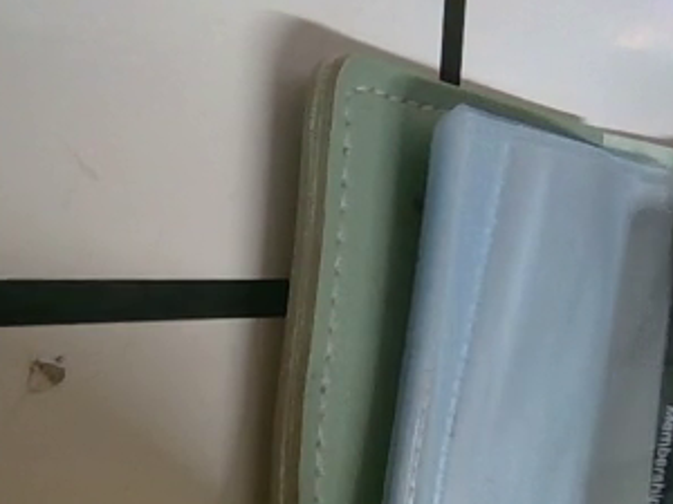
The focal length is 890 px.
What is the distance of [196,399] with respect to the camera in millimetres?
86

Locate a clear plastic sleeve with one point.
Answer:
[514,390]

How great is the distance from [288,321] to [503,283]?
27mm

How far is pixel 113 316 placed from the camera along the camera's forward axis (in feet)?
0.262

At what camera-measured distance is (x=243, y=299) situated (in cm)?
9.0

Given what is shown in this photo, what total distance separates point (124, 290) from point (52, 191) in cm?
1.1

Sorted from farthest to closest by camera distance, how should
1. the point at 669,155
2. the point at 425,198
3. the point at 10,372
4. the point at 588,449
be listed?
the point at 669,155 > the point at 588,449 > the point at 425,198 > the point at 10,372

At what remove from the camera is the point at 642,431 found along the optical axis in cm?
12.7

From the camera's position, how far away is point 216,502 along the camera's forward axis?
0.089 metres

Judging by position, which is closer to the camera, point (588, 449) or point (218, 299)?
point (218, 299)

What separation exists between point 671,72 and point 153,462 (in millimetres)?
108

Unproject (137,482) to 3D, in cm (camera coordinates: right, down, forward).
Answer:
(-1.9, 2.2, 8.2)

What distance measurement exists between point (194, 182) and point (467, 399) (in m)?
0.041

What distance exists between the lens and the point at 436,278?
0.317 feet

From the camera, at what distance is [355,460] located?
95mm

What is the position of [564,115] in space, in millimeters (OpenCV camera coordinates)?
(32, -19, 127)

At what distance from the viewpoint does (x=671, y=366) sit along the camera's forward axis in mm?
129

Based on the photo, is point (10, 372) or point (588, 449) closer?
point (10, 372)
